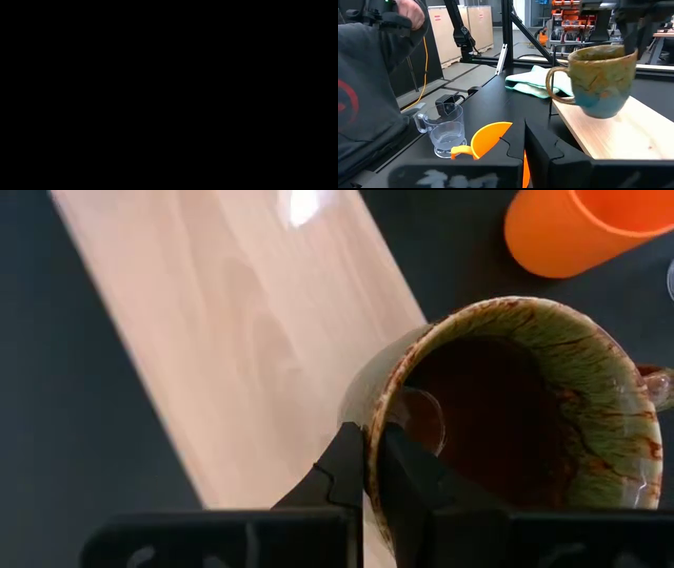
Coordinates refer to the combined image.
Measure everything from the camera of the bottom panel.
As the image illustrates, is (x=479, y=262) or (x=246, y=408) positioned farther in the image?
(x=479, y=262)

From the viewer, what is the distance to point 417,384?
0.192m

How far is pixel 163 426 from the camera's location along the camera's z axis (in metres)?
0.246

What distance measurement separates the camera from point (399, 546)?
0.255 ft

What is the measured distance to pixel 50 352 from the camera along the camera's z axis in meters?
0.251

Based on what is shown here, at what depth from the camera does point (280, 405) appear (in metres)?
0.247

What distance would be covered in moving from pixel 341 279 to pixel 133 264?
0.512 ft

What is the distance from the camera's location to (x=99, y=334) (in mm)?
252

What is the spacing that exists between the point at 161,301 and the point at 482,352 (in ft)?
0.735

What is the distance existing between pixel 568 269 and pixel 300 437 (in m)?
0.245

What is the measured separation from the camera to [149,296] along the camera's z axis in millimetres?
252

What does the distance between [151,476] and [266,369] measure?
113 millimetres

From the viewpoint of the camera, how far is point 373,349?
0.257m

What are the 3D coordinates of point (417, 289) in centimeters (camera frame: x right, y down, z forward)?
(6.5, -7.8, 28.7)

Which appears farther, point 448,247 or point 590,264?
point 448,247

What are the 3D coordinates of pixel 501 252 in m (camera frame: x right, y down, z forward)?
(0.141, -0.114, 0.295)

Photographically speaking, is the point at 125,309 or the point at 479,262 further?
the point at 479,262
